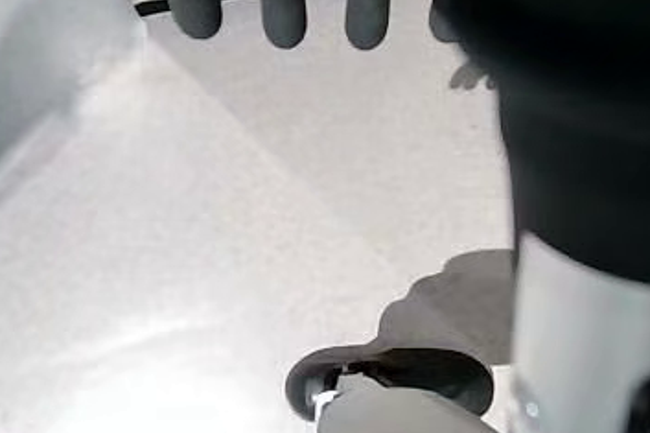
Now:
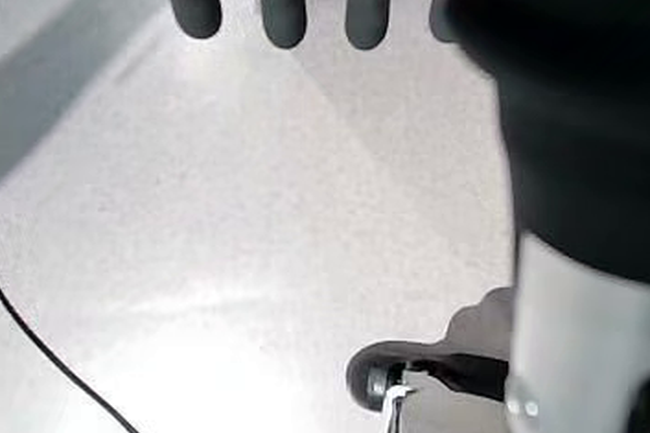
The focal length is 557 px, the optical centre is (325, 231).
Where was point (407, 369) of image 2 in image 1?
[343, 373]
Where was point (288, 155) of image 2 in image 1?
[198, 178]
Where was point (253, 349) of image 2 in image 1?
[187, 380]
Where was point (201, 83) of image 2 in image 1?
[98, 116]
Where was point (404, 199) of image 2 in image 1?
[320, 206]
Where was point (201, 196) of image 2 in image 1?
[113, 231]
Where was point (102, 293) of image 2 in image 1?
[17, 349]
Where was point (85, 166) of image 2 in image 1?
out of view
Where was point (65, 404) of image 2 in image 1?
out of view
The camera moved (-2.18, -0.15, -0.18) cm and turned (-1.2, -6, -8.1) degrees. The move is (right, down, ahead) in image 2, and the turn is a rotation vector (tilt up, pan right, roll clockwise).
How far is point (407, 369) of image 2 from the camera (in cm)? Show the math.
Same point in image 1: (343, 373)
Lens distortion: small
With the camera's turn undone = (343, 373) rotated by (1.2, 6, 8.1) degrees = (382, 367)
Parallax in x = 382 - 407 = -25 px
Pixels from centre = 382 - 325 = 57 px
Depth = (focal length × move right - pixels from centre × move ahead) / parallax = (557 × (-2.18) - 57 × (-0.18)) / (-25) = (-1214.26 - (-10.26)) / (-25) = -1204 / (-25) = 48.2 cm
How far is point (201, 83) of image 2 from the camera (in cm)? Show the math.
Same point in image 1: (98, 116)
Lens distortion: small
With the camera's turn undone = (98, 116) rotated by (1.2, 6, 8.1) degrees = (181, 82)
Parallax in x = 181 - 201 = -20 px
Pixels from centre = 181 - 325 = -144 px
Depth = (focal length × move right - pixels from centre × move ahead) / parallax = (557 × (-2.18) - (-144) × (-0.18)) / (-20) = (-1214.26 - 25.92) / (-20) = -1240.18 / (-20) = 62.0 cm
